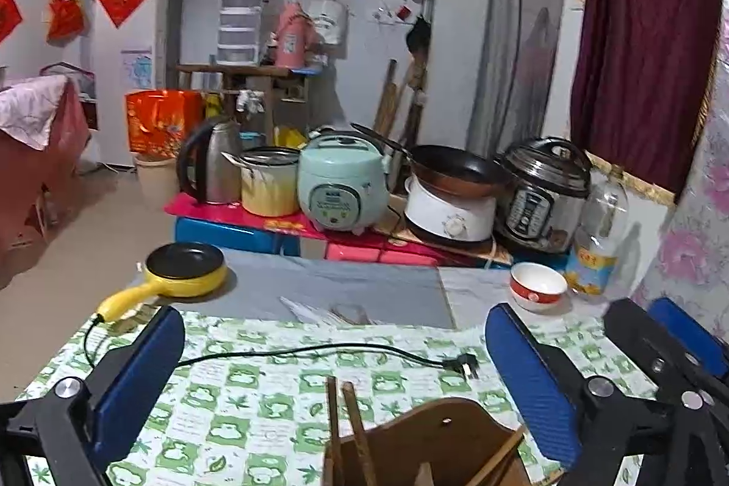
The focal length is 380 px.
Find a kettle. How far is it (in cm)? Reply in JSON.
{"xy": [217, 177], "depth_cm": 95.4}
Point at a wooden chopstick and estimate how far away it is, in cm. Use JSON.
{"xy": [346, 386], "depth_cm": 19.8}
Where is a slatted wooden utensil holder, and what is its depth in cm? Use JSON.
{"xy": [454, 436], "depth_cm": 20.4}
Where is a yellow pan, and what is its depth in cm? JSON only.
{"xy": [176, 268], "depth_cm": 61.9}
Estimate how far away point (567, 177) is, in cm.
78.7
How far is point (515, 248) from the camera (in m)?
0.85
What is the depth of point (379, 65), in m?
2.24
